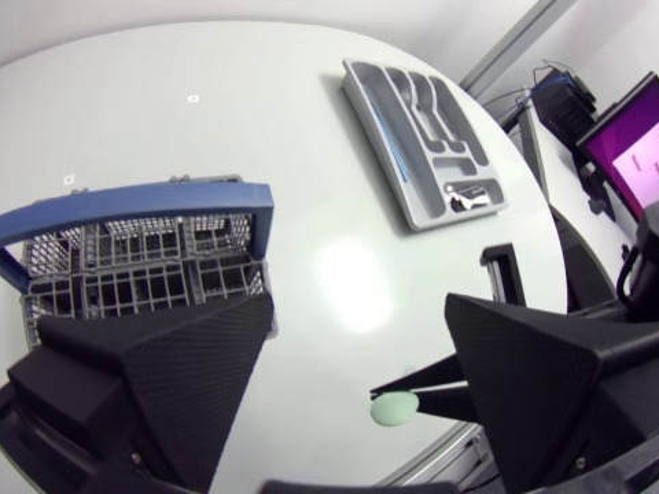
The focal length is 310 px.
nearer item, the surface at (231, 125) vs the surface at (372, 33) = surface at (231, 125)
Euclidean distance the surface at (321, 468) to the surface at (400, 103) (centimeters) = 59.5
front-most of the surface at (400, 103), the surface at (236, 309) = surface at (236, 309)
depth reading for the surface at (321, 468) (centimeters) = 30.0
